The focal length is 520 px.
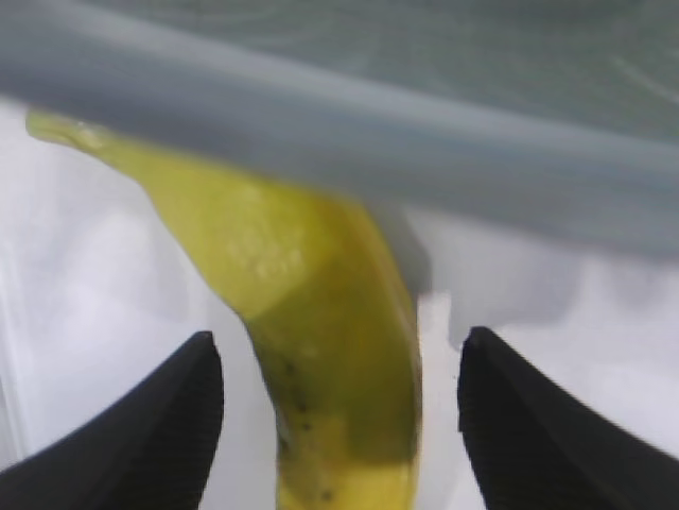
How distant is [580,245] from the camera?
128 millimetres

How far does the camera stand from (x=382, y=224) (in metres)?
0.129

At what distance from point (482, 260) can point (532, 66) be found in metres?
0.047

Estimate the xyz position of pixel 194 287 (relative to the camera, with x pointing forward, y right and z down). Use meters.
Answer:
(0.137, -0.039, 0.014)

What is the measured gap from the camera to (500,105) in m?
0.120

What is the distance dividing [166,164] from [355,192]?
0.045 m

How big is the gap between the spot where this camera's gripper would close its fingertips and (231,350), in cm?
3.5

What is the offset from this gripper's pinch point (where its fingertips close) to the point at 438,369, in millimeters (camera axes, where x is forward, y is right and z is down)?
(18, 27, 10)

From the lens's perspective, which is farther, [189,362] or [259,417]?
[259,417]

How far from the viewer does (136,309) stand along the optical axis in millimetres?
140

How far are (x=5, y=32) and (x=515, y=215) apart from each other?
12.9 cm

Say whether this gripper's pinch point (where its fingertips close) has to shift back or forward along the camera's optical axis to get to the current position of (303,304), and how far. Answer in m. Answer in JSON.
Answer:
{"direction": "back", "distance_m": 0.022}

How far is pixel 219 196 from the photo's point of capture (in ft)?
0.327

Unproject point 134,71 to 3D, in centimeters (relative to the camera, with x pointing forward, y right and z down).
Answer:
(12.2, -4.8, -3.8)

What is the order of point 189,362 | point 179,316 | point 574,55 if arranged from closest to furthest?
point 189,362 < point 574,55 < point 179,316

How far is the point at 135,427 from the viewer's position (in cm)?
7.7

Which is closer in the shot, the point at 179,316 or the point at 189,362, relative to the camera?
the point at 189,362

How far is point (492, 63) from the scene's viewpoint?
117mm

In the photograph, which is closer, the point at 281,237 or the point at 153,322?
the point at 281,237

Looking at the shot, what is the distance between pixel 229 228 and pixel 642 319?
0.345ft

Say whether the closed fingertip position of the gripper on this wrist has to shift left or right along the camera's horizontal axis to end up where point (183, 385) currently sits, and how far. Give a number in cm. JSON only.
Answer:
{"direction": "left", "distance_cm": 2.7}

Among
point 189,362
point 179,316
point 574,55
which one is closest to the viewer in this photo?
point 189,362

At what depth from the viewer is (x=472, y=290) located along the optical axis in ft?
0.436

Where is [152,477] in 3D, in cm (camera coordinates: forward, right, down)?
(7.8, -2.8, 3.6)

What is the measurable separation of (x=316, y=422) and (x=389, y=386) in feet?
0.054

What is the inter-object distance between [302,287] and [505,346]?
0.043 meters

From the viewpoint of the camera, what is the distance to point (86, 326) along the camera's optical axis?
0.143 m
